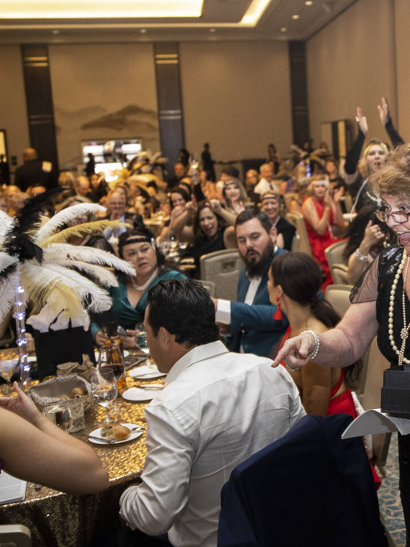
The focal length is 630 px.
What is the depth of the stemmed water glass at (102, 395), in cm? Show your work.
Edge pixels: (102, 368), (107, 423)
True size: about 19.4 cm
Size in the image = sqrt((107 - 102)^2 + (423 - 368)^2) = 55 px
Depth = focal length * true size / size in the image = 630 * 19.4 / 55 = 222.2 cm
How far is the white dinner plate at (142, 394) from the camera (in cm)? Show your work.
Edge pixels: (121, 394), (160, 391)
True size: about 15.0 cm
Size in the image = sqrt((160 - 121)^2 + (394 - 391)^2) = 39 px
Depth = focal length * true size / size in the image = 630 * 15.0 / 39 = 242.3 cm
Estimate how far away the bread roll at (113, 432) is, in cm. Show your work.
Edge pixels: (100, 433), (130, 431)
True size: about 9.9 cm
Size in the image = sqrt((130 - 100)^2 + (433 - 431)^2) = 30 px
Depth = focal length * true size / size in the image = 630 * 9.9 / 30 = 207.9 cm
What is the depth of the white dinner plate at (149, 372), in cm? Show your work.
Edge pixels: (130, 376), (164, 373)
True size: about 14.7 cm
Size in the image = sqrt((164 - 130)^2 + (376 - 373)^2) = 34 px
Depth = focal length * true size / size in the image = 630 * 14.7 / 34 = 272.4 cm
